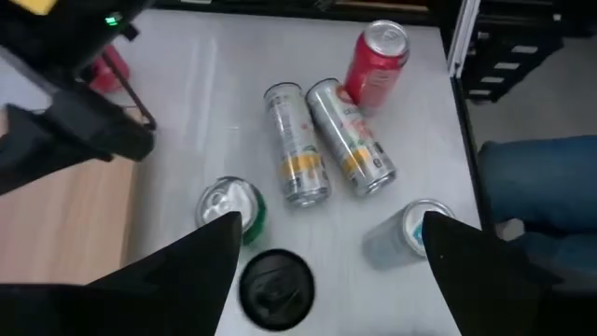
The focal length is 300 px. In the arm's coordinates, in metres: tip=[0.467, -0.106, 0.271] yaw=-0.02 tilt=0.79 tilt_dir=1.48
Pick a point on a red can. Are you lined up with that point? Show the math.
Red can: at (380, 56)
Going straight down, the gripper lands at: (304, 267)
Gap right in the image: about 0.090 m
Gap up in the image: about 0.236 m
Image right, in the arm's axes = (cos(yaw), sin(yaw)) = (cos(-0.02), sin(-0.02)) = (1.000, -0.020)
Image up, in the arm's axes = (-sin(yaw), cos(yaw)) = (0.020, 1.000)
Move = gap right * image right + gap up * image up = 0.090 * (1.000, -0.020) + 0.236 * (0.020, 1.000) = (0.095, 0.234) m
New position = tip + move = (0.467, -0.106) + (0.095, 0.234) = (0.562, 0.128) m
Length of the move = sqrt(0.095^2 + 0.234^2) = 0.253 m
Lined up (within 0.02 m)? 0.253 >= 0.02, so no
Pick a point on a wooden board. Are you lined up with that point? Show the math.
Wooden board: at (65, 214)
Going straight down, the gripper lands at: (304, 267)
Gap right in the image: about -0.253 m
Gap up in the image: about 0.068 m
Image right, in the arm's axes = (cos(yaw), sin(yaw)) = (cos(-0.02), sin(-0.02)) = (1.000, -0.020)
Image up, in the arm's axes = (-sin(yaw), cos(yaw)) = (0.020, 1.000)
Move = gap right * image right + gap up * image up = -0.253 * (1.000, -0.020) + 0.068 * (0.020, 1.000) = (-0.252, 0.073) m
New position = tip + move = (0.467, -0.106) + (-0.252, 0.073) = (0.215, -0.033) m
Length of the move = sqrt((-0.252)^2 + 0.073^2) = 0.262 m
Lined up (within 0.02 m)? 0.262 >= 0.02, so no
